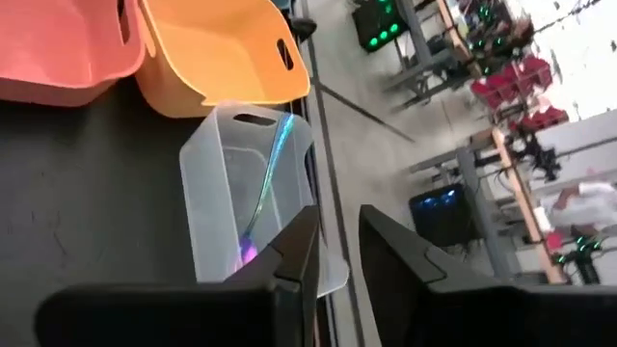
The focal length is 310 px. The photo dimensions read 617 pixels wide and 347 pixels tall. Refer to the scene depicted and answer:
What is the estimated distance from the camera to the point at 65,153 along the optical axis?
0.832 ft

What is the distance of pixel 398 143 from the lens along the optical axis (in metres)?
3.058

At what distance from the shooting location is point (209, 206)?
0.290 metres

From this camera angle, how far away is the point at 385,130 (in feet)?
9.580

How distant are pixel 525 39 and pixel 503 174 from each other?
5.201ft

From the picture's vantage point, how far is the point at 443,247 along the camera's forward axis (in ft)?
8.109

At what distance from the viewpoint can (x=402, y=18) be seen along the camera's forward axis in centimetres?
299.3

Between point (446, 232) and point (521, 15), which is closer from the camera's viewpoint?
point (446, 232)

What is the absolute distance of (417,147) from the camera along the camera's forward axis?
3.404m

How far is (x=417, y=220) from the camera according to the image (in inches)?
104.10

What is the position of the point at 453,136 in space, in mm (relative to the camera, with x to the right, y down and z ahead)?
(1932, -477, 4122)

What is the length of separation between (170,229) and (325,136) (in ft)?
6.110

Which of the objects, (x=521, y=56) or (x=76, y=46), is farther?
(x=521, y=56)

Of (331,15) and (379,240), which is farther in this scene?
(331,15)

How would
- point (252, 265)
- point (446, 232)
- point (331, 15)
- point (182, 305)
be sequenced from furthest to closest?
point (331, 15), point (446, 232), point (252, 265), point (182, 305)

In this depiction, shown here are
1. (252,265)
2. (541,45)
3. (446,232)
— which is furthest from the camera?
(541,45)

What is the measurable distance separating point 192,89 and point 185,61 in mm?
127

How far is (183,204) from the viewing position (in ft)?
1.034

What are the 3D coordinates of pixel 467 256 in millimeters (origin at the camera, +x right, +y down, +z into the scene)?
(1352, 709, 2634)

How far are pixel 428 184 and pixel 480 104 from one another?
4.679 ft

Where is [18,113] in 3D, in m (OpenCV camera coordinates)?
(-0.222, -0.046, 0.240)

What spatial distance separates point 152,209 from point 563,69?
4.166 metres

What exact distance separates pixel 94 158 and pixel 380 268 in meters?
0.276
